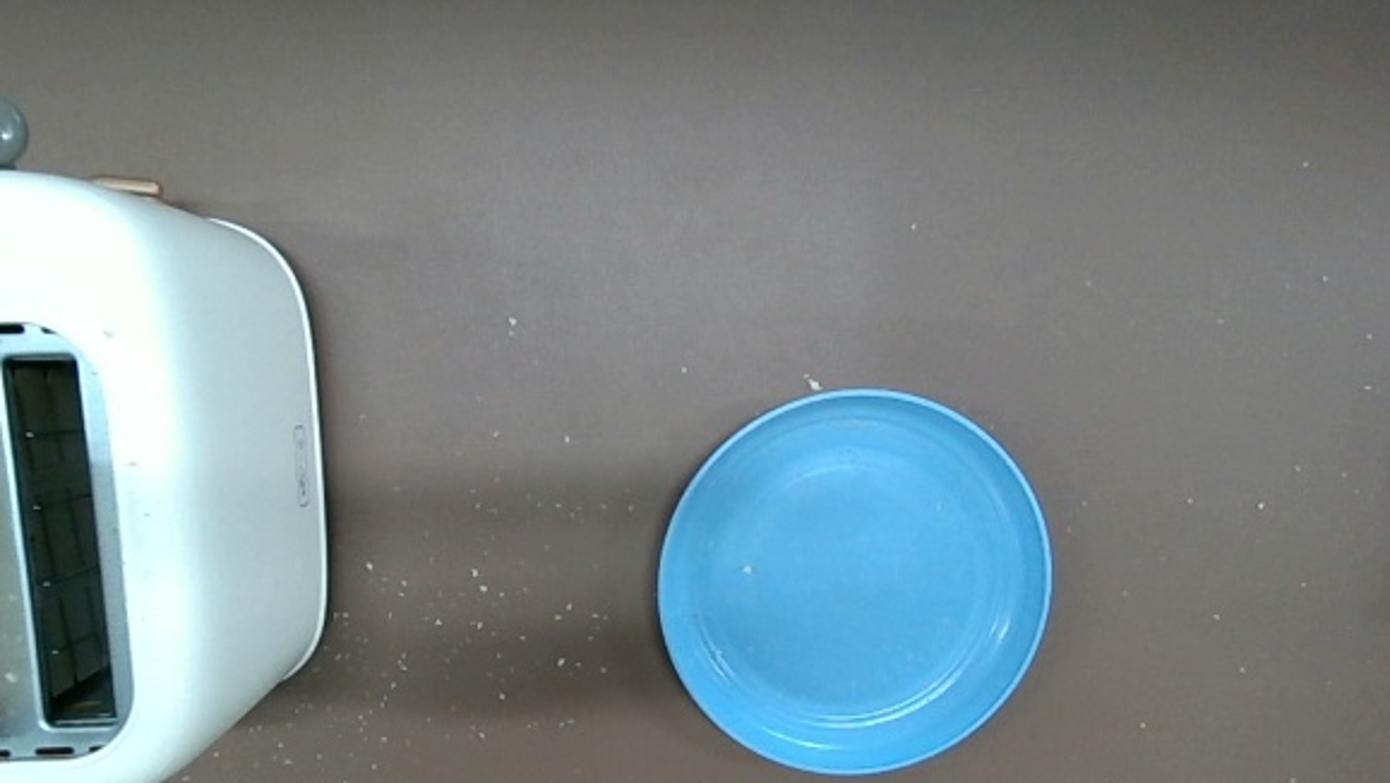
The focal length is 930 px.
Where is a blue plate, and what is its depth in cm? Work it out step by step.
Pixel: (858, 565)
Edge pixels: (661, 581), (1050, 581)
Apparent size = 1050 − 661 = 389 px
True size ≈ 19.9 cm
Distance = focal length × true size ÷ apparent size = 930 × 19.9 ÷ 389 = 47.6 cm
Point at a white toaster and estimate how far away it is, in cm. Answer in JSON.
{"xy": [118, 342], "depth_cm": 30.2}
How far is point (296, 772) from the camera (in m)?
0.49
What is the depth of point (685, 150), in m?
0.46
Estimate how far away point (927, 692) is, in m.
0.49
